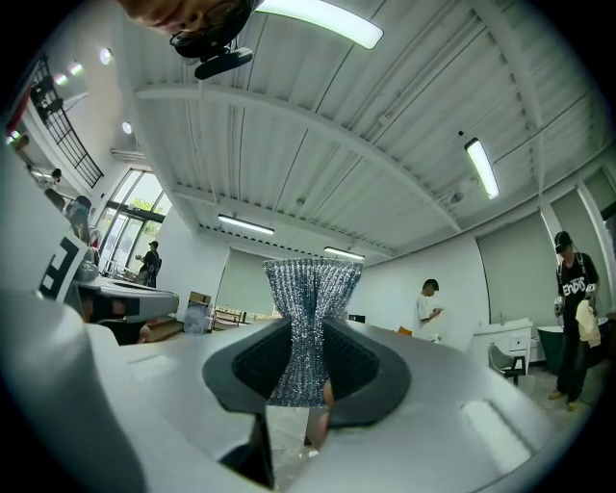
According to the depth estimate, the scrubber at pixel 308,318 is 0.10 m from the camera.
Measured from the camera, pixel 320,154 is 1.58 m away.
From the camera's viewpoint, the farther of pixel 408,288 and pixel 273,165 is pixel 408,288.
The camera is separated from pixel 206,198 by 2.31 m.
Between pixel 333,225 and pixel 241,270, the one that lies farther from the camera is pixel 241,270.
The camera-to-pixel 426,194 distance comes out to 1.60 m.
